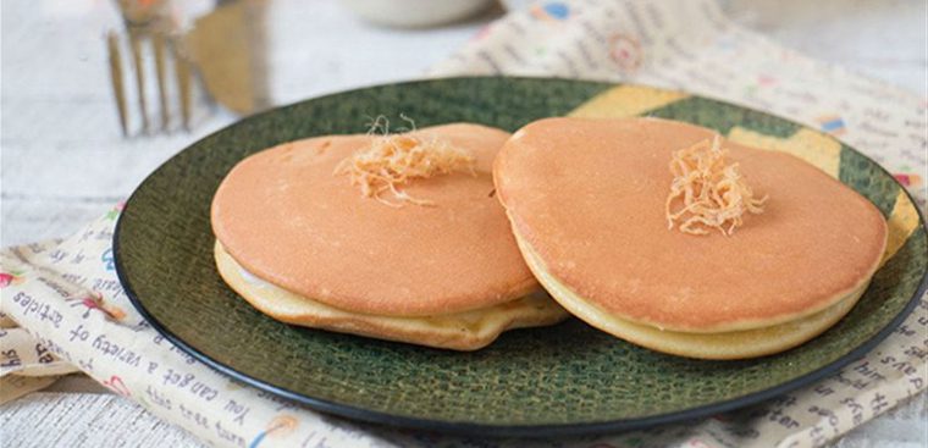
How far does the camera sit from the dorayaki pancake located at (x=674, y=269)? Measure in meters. 0.468 meters
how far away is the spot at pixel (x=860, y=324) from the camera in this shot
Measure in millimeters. 476 millimeters
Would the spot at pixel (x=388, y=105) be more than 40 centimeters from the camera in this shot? yes
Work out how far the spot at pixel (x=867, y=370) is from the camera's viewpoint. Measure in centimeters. 47.8 centimeters
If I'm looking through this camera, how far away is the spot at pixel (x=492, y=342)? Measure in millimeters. 491 millimeters
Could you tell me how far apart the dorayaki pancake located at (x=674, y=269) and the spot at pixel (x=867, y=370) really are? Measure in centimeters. 6.2 centimeters
